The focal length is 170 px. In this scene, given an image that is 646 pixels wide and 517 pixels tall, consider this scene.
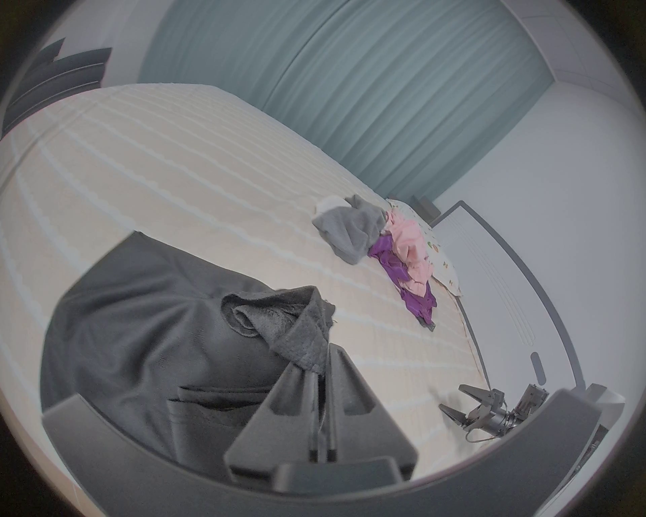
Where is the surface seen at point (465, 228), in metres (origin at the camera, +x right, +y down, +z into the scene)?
(1.007, -0.213, 1.011)

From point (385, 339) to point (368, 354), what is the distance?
6.7cm

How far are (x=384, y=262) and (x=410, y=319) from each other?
176 millimetres

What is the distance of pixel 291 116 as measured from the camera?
1.115 metres

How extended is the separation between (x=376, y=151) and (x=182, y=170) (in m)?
1.418

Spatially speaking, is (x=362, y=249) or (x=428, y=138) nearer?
(x=362, y=249)

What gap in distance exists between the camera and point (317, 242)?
36.1 cm

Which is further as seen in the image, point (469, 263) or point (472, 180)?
point (472, 180)

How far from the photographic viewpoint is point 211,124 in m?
0.404

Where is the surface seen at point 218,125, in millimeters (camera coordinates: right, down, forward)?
(-334, -430, 424)

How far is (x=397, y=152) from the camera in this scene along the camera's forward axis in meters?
1.234

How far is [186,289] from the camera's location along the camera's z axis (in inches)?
5.78

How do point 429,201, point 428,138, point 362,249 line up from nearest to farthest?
point 362,249 → point 428,138 → point 429,201

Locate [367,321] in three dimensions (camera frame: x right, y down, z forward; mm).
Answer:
(85, 117, 311)

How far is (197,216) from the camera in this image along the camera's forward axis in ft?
0.718

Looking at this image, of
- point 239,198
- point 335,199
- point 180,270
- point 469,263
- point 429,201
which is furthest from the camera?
point 429,201

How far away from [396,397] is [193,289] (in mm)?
343

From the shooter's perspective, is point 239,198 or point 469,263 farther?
point 469,263

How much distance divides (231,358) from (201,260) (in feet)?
0.397

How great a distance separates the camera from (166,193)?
20.0 cm

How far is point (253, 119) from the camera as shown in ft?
2.178

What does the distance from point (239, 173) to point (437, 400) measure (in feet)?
2.255

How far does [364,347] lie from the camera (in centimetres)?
26.7
